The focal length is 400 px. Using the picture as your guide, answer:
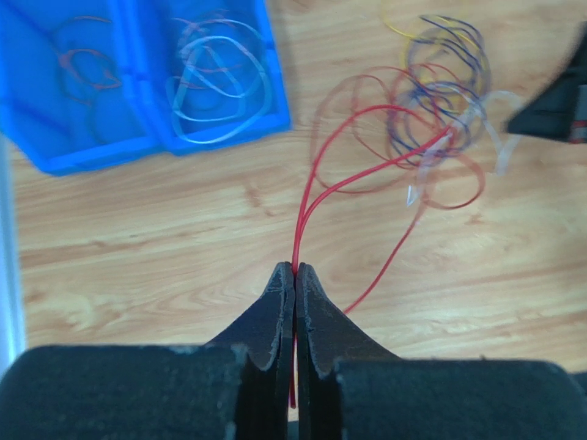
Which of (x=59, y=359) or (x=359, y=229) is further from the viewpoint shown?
(x=359, y=229)

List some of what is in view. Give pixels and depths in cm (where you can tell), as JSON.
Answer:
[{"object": "blue bin", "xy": [12, 101], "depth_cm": 44.1}, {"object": "red cable", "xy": [296, 246]}]

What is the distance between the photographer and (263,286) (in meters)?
0.504

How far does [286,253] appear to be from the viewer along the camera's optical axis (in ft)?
1.664

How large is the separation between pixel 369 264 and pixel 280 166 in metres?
0.171

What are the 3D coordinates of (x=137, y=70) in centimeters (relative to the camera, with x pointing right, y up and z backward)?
(-16.8, 16.1, -42.9)

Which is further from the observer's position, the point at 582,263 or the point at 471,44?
the point at 471,44

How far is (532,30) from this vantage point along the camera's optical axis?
1.720ft

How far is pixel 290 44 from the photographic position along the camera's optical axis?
0.542m

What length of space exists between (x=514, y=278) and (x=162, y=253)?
0.447 meters

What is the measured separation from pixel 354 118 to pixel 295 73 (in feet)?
0.334

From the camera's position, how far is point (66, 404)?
30 millimetres

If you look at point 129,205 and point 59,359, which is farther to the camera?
point 129,205

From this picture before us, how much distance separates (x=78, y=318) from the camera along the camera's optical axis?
512 mm

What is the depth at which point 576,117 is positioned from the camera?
33.9cm

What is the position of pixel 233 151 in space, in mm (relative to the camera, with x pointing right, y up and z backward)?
(-79, 91, -528)

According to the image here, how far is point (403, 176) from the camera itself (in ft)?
1.675

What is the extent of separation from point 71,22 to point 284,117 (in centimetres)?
35.0
